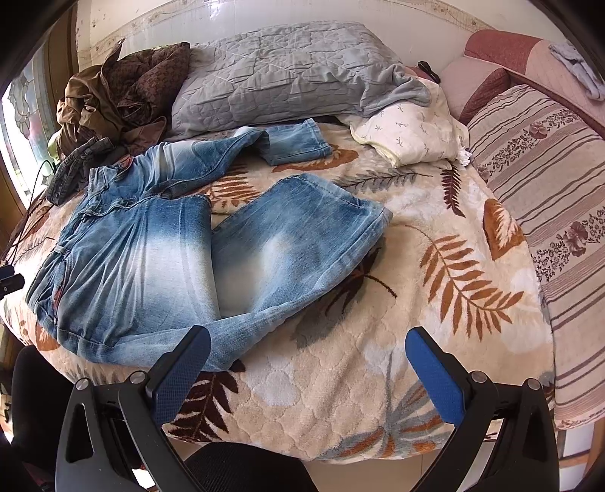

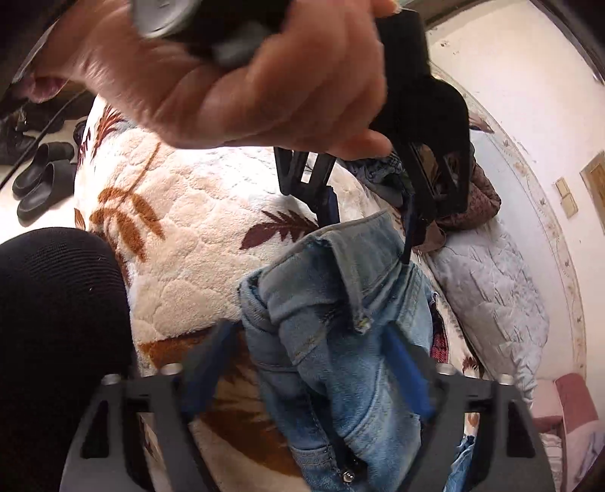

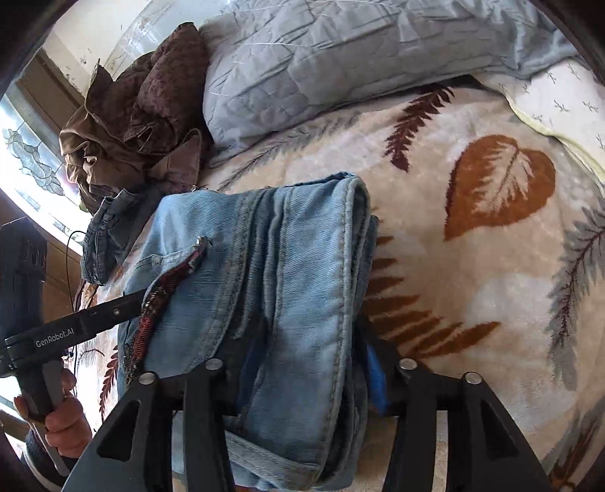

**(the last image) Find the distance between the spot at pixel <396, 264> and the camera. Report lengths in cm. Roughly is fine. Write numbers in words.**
Fifteen centimetres.

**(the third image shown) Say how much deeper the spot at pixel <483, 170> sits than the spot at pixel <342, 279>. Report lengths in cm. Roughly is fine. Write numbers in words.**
Six centimetres.

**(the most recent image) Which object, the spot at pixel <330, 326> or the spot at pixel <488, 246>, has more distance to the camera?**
The spot at pixel <488, 246>.

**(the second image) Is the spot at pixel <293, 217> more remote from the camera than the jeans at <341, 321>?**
Yes.

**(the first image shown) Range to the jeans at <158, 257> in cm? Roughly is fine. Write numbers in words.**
Twenty-one centimetres.

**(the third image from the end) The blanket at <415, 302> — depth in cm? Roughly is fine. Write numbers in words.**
Twenty-one centimetres.

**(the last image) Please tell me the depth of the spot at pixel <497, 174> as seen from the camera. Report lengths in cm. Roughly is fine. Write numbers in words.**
Fourteen centimetres.

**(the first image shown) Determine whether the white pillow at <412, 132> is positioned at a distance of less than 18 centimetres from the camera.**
No.

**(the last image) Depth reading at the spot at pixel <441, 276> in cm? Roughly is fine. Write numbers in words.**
Thirteen centimetres.

